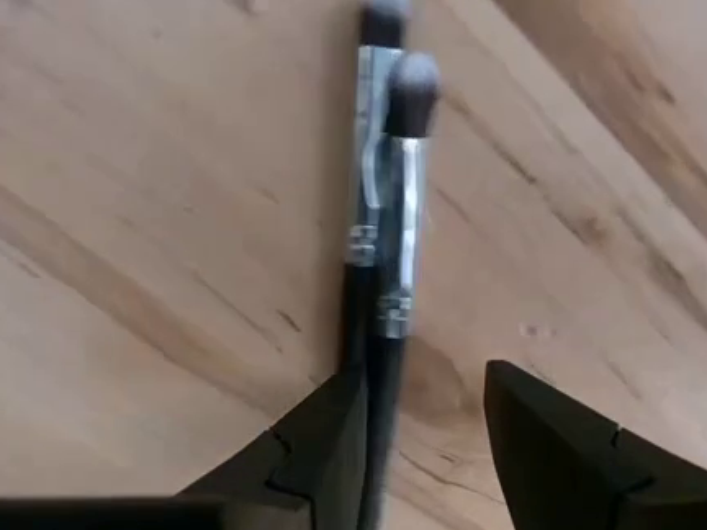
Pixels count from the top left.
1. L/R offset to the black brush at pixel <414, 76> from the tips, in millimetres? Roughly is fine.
5 mm to the left
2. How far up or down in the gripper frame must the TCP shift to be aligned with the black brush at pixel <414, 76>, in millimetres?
58 mm up
